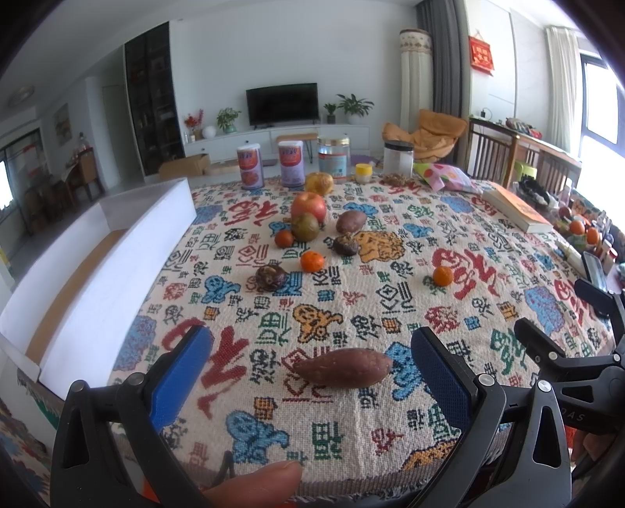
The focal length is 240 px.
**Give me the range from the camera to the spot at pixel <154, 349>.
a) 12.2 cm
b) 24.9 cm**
b

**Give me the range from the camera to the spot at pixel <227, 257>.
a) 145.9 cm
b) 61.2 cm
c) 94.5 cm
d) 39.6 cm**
d

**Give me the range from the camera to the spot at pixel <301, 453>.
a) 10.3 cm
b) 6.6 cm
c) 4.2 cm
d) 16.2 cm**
d

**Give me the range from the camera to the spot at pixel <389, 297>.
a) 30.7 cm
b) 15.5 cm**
a

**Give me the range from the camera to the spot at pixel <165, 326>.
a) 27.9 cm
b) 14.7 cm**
a

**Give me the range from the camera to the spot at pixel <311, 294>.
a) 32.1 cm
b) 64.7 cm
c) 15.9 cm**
a

